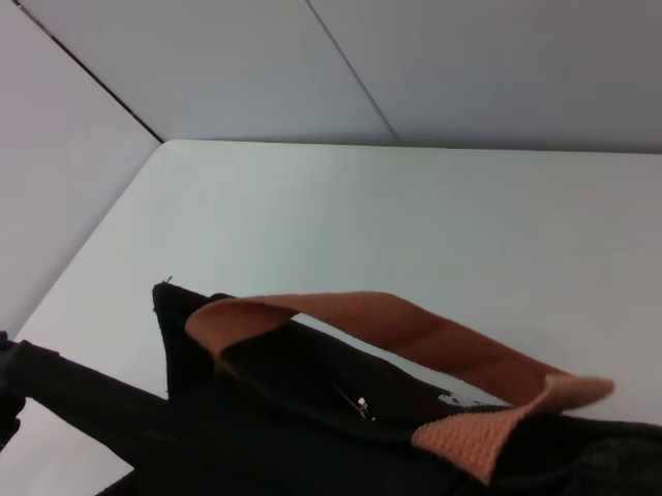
Checking point (x=515, y=338) against point (x=345, y=258), the one with less depth is point (x=515, y=338).
Ranking point (x=325, y=136) and point (x=523, y=54) by depth, the farther comes out as point (x=325, y=136).
Between point (x=231, y=209) and point (x=98, y=120), the one closer to the camera is point (x=231, y=209).
Judging by eye, point (x=355, y=59) is 52.2 cm from the camera.
The vector from point (x=325, y=136) to point (x=98, y=120) has a length of 34.3 cm.
